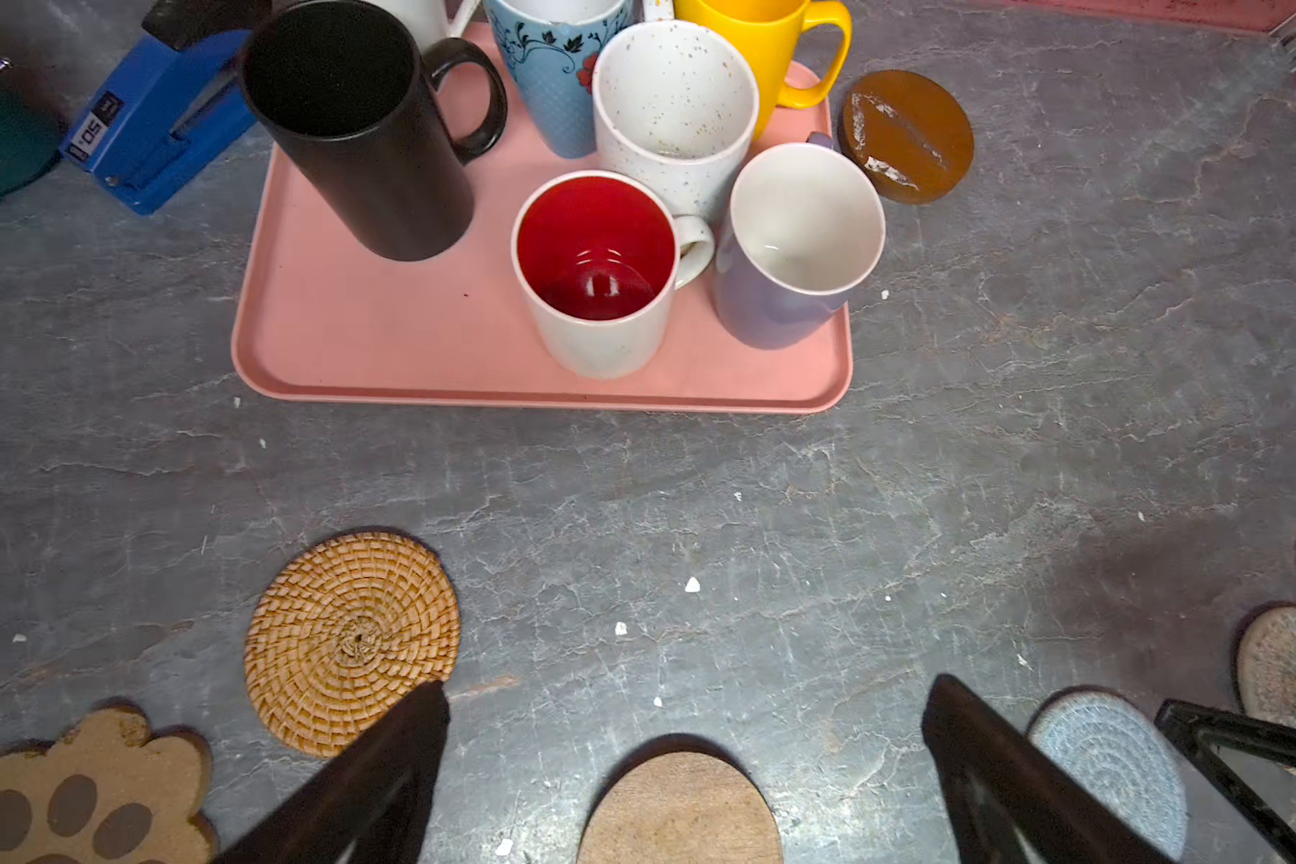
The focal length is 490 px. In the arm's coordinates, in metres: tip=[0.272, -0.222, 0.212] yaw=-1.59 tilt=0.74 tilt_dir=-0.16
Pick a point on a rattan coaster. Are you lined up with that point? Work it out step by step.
Rattan coaster: pixel (357, 616)
Going straight down, the gripper lands at: (639, 615)
Gap right in the image ~ -0.155 m
Gap up in the image ~ 0.002 m
Image right, in the arm's axes = (cos(yaw), sin(yaw)) = (cos(-1.59), sin(-1.59)) = (-0.019, -1.000)
Image up, in the arm's axes = (-sin(yaw), cos(yaw)) = (1.000, -0.019)
Move = gap right * image right + gap up * image up = -0.155 * (-0.019, -1.000) + 0.002 * (1.000, -0.019) = (0.005, 0.155) m
Target = tip + move = (0.272, -0.222) + (0.005, 0.155) = (0.277, -0.067) m
Distance to move = sqrt(0.005**2 + 0.155**2) = 0.155 m
Lined up (within 0.02 m)? 0.155 >= 0.02, so no
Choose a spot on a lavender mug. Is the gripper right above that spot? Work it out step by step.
Lavender mug: pixel (799, 244)
Going straight down, the gripper lands at: (639, 615)
Gap right in the image ~ 0.103 m
Gap up in the image ~ 0.223 m
Image right, in the arm's axes = (cos(yaw), sin(yaw)) = (cos(-1.59), sin(-1.59)) = (-0.019, -1.000)
Image up, in the arm's axes = (-sin(yaw), cos(yaw)) = (1.000, -0.019)
Move = gap right * image right + gap up * image up = 0.103 * (-0.019, -1.000) + 0.223 * (1.000, -0.019) = (0.221, -0.107) m
Target = tip + move = (0.272, -0.222) + (0.221, -0.107) = (0.493, -0.329) m
Distance to move = sqrt(0.221**2 + (-0.107)**2) = 0.246 m
Lined up (within 0.02 m)? 0.246 >= 0.02, so no
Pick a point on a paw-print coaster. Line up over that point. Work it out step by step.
Paw-print coaster: pixel (127, 826)
Going straight down, the gripper lands at: (639, 615)
Gap right in the image ~ -0.244 m
Gap up in the image ~ -0.086 m
Image right, in the arm's axes = (cos(yaw), sin(yaw)) = (cos(-1.59), sin(-1.59)) = (-0.019, -1.000)
Image up, in the arm's axes = (-sin(yaw), cos(yaw)) = (1.000, -0.019)
Move = gap right * image right + gap up * image up = -0.244 * (-0.019, -1.000) + (-0.086) * (1.000, -0.019) = (-0.081, 0.246) m
Target = tip + move = (0.272, -0.222) + (-0.081, 0.246) = (0.191, 0.024) m
Distance to move = sqrt((-0.081)**2 + 0.246**2) = 0.259 m
Lined up to begin with (within 0.02 m)? 0.259 >= 0.02, so no
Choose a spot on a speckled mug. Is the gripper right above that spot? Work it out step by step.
Speckled mug: pixel (674, 91)
Going straight down, the gripper lands at: (639, 615)
Gap right in the image ~ 0.013 m
Gap up in the image ~ 0.293 m
Image right, in the arm's axes = (cos(yaw), sin(yaw)) = (cos(-1.59), sin(-1.59)) = (-0.019, -1.000)
Image up, in the arm's axes = (-sin(yaw), cos(yaw)) = (1.000, -0.019)
Move = gap right * image right + gap up * image up = 0.013 * (-0.019, -1.000) + 0.293 * (1.000, -0.019) = (0.293, -0.019) m
Target = tip + move = (0.272, -0.222) + (0.293, -0.019) = (0.565, -0.241) m
Distance to move = sqrt(0.293**2 + (-0.019)**2) = 0.294 m
Lined up (within 0.02 m)? 0.294 >= 0.02, so no
